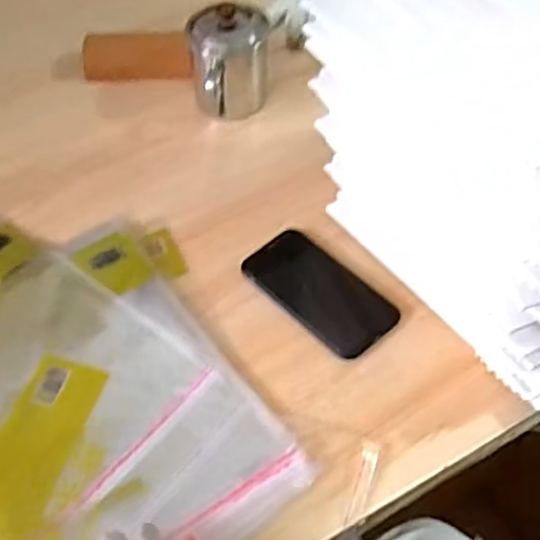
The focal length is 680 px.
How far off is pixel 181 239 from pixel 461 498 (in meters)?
0.889

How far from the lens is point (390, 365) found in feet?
2.012

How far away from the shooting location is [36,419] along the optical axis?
567 millimetres

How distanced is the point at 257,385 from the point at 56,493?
194mm

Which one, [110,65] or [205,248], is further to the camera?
[110,65]

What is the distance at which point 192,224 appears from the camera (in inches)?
28.08

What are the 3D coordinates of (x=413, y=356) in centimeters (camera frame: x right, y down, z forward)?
(12.8, 8.0, 62.0)

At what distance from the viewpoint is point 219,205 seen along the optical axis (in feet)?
2.398

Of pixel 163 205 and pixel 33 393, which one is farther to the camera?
pixel 163 205

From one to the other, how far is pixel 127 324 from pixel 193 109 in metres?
0.294

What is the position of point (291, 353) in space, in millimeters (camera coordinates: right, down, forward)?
(19, 77, 612)

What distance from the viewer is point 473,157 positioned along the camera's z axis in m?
0.620

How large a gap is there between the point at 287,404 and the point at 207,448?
0.263 ft

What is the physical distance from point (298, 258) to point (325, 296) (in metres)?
0.063

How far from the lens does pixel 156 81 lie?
33.10 inches

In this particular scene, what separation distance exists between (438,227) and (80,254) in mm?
343

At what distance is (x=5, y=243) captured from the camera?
69.3cm

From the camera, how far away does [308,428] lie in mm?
571

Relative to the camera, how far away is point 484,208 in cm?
62.1

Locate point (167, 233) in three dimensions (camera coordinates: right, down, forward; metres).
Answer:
(-0.106, -0.036, 0.703)

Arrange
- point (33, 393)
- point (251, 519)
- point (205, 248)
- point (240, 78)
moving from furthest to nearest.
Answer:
point (240, 78), point (205, 248), point (33, 393), point (251, 519)

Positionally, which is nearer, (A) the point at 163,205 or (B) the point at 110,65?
(A) the point at 163,205

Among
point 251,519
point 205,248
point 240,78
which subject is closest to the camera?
point 251,519
